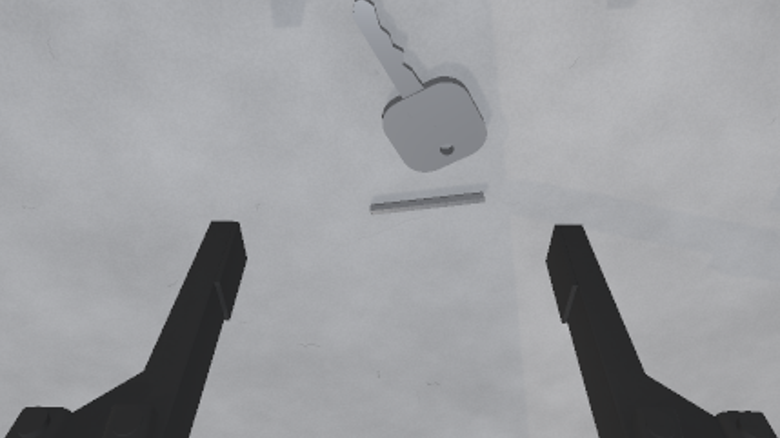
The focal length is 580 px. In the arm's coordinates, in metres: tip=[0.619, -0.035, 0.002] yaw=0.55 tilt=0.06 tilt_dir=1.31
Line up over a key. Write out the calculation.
Key: pixel (422, 104)
Spot straight below the gripper: (391, 149)
Gap right in the image ≈ 0.008 m
Gap up in the image ≈ 0.017 m
Image right, in the arm's axes = (cos(yaw), sin(yaw)) = (cos(0.55), sin(0.55)) = (0.853, 0.523)
Image up, in the arm's axes = (-sin(yaw), cos(yaw)) = (-0.523, 0.853)
Move = gap right × image right + gap up × image up = 0.008 × (0.853, 0.523) + 0.017 × (-0.523, 0.853) = (-0.002, 0.019) m
New position = tip + move = (0.619, -0.035) + (-0.002, 0.019) = (0.617, -0.016) m
Distance to move = √((-0.002)² + 0.019²) = 0.019 m
Lined up before the move (within 0.02 m)? 0.019 < 0.02, so yes
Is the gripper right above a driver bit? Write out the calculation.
Driver bit: pixel (428, 202)
Spot straight below the gripper: (391, 149)
Gap right in the image ≈ 0.011 m
Gap up in the image ≈ -0.018 m
Image right, in the arm's axes = (cos(yaw), sin(yaw)) = (cos(0.55), sin(0.55)) = (0.853, 0.523)
Image up, in the arm's axes = (-sin(yaw), cos(yaw)) = (-0.523, 0.853)
Move = gap right × image right + gap up × image up = 0.011 × (0.853, 0.523) + (-0.018) × (-0.523, 0.853) = (0.019, -0.010) m
New position = tip + move = (0.619, -0.035) + (0.019, -0.010) = (0.638, -0.045) m
Distance to move = √(0.019² + (-0.010)²) = 0.021 m
Lined up (within 0.02 m)? 0.021 ≥ 0.02, so no
